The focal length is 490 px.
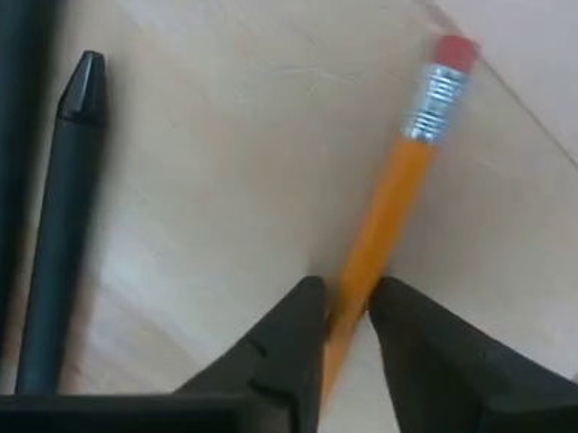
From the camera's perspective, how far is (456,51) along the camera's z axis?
8.2cm

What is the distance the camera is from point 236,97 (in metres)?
0.087

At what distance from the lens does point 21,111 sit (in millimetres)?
89

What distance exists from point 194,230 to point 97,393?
1.91 inches

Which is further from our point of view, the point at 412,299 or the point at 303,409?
the point at 412,299

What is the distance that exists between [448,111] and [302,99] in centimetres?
2.6

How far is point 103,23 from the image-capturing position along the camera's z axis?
0.087m

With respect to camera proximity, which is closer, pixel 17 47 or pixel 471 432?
pixel 471 432

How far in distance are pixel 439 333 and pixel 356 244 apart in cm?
2.5

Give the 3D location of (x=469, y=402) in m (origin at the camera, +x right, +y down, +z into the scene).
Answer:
(0.023, 0.023, 0.060)

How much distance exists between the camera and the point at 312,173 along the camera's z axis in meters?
0.091

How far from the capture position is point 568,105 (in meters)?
0.084

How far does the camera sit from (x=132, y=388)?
0.373ft

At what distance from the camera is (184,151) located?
0.301ft

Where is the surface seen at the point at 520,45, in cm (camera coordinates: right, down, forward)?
(4.0, -3.0, 8.2)

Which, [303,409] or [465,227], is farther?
[465,227]

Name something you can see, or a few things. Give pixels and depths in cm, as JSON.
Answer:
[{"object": "orange pencil", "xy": [404, 196], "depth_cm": 8.9}]
